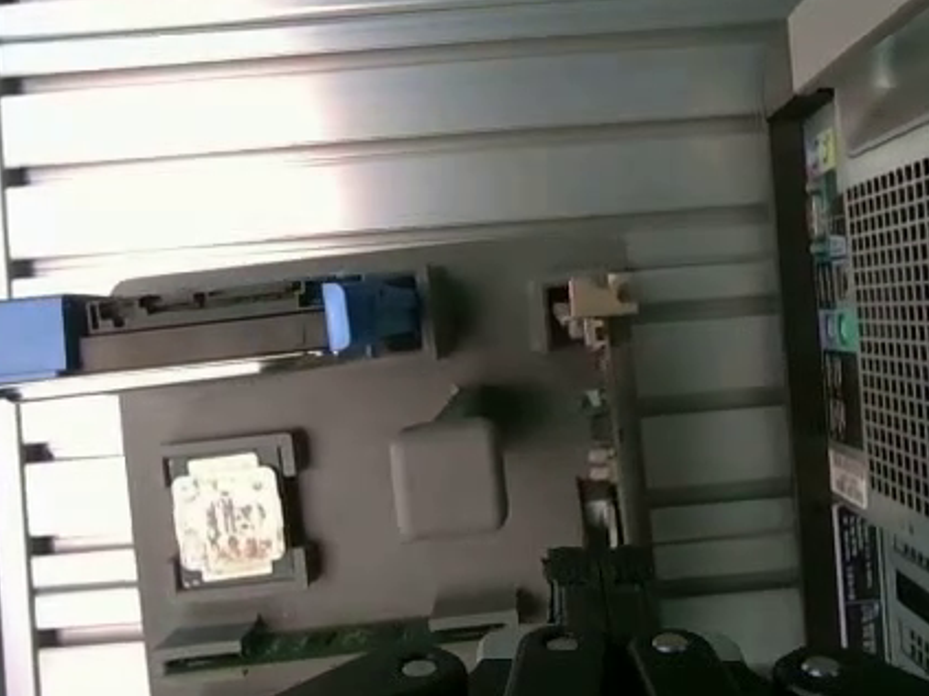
### What's the distance to the ram from the camera position, in meters?
Roughly 0.350 m

### Width of the holder please. (Unit: meters)
Roughly 0.029 m

### Which is closer: the CPU, the holder?
The holder

